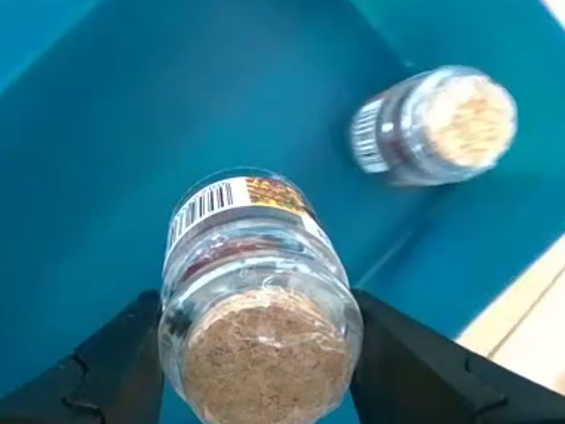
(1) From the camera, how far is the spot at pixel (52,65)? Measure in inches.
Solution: 7.5 in.
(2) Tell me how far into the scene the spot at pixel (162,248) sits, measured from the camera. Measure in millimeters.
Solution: 204 mm.
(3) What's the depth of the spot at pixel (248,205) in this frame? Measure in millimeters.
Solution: 108 mm.
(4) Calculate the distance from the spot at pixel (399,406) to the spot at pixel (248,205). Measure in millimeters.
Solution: 51 mm.
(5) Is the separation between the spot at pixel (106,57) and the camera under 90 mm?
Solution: Nope.
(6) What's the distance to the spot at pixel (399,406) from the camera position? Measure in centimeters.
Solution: 8.0 cm.
